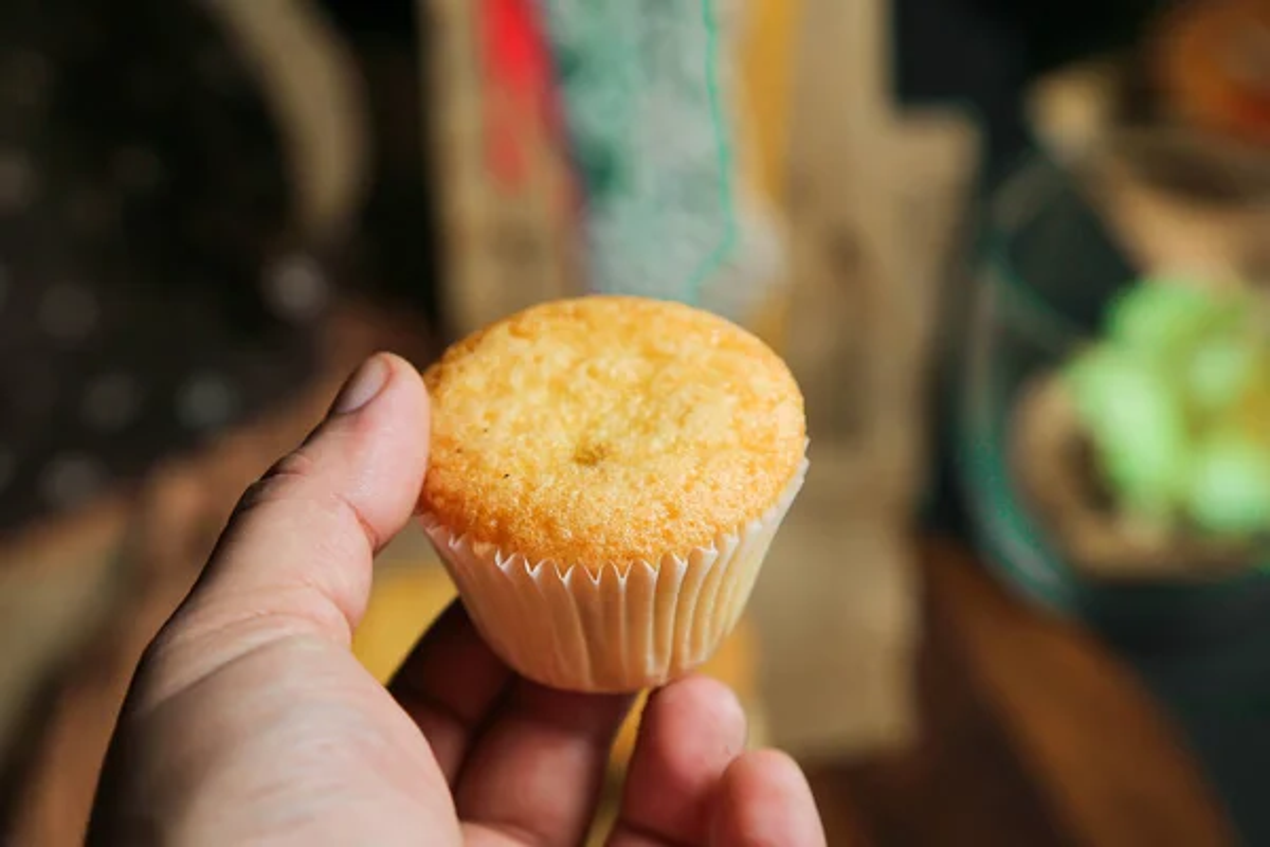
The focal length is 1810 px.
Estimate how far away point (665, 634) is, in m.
0.296
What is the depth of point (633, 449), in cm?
28.0
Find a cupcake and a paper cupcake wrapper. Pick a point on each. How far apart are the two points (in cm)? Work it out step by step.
Cupcake: at (608, 483), depth ≈ 27.6 cm
Paper cupcake wrapper: at (608, 604), depth ≈ 28.3 cm
Difference across the image ≈ 1.9 cm
Depth difference = 28.3 - 27.6 = 0.7 cm
Total distance = sqrt(difference across the image^2 + depth difference^2) = sqrt(1.9^2 + 0.7^2) = 2.0 cm
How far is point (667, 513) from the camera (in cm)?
27.4
